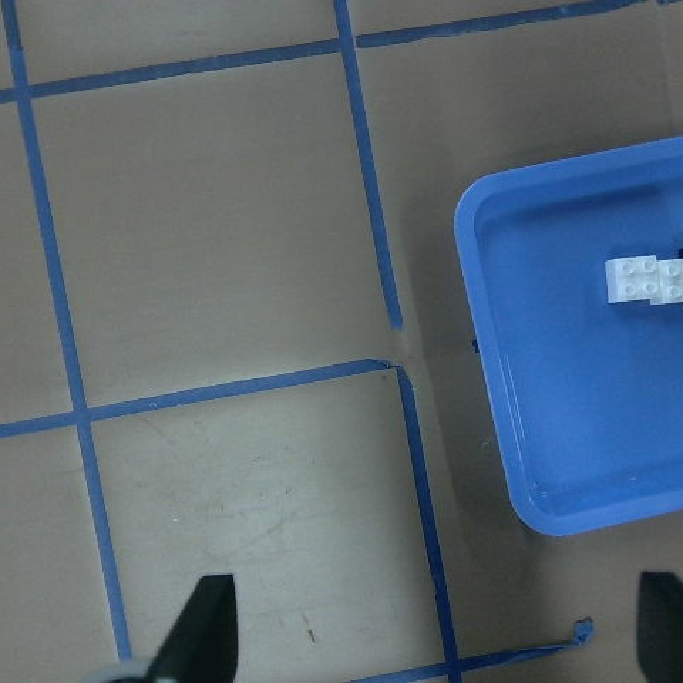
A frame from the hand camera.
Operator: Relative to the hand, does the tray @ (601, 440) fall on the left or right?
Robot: Right.
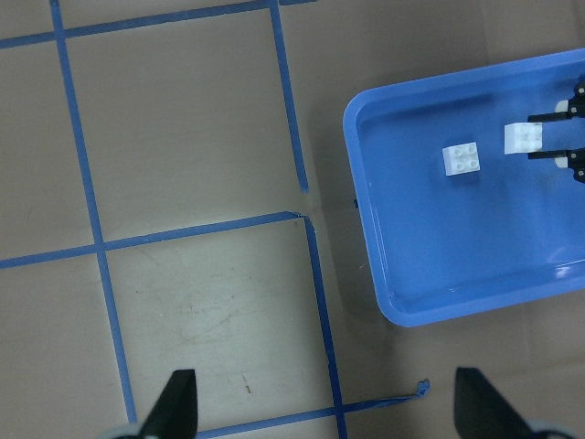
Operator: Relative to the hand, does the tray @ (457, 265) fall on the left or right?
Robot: Right.
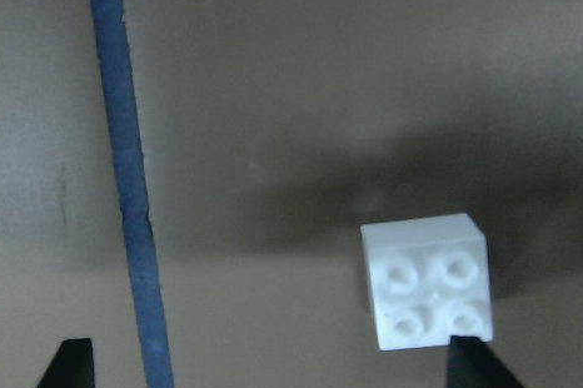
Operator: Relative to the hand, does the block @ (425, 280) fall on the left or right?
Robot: Right.
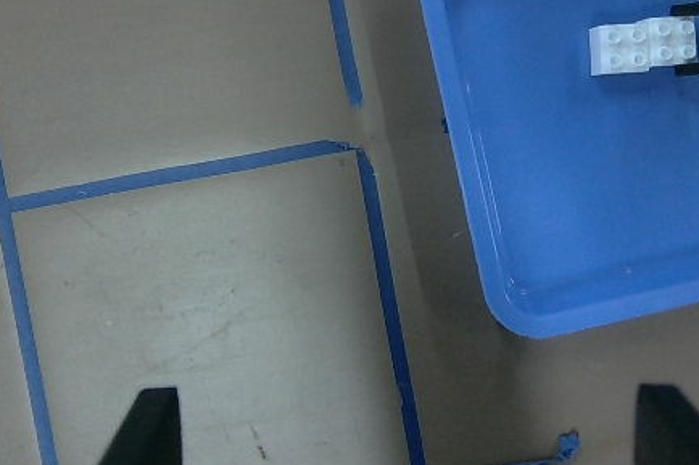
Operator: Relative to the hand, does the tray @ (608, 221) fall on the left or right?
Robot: Right.
